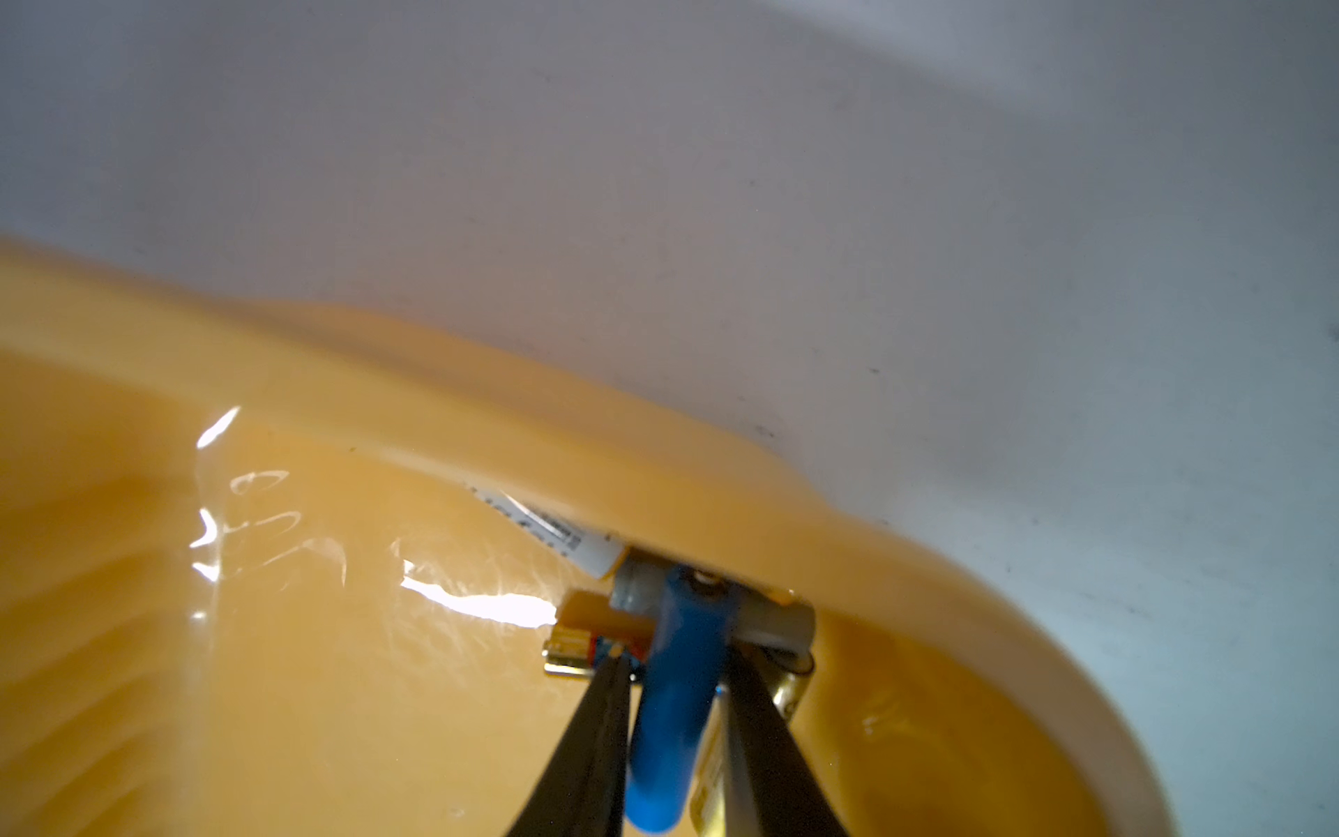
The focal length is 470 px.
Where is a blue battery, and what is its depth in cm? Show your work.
Pixel: (699, 602)
Edge pixels: (642, 693), (709, 711)
Apparent span = sqrt((709 - 642)**2 + (711 - 693)**2) = 69 px
True span ~ 1.3 cm
Depth = focal length * true span / apparent span = 470 * 1.3 / 69 = 8.9 cm
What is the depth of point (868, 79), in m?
0.081
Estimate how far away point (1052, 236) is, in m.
0.088
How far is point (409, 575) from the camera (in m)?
0.103
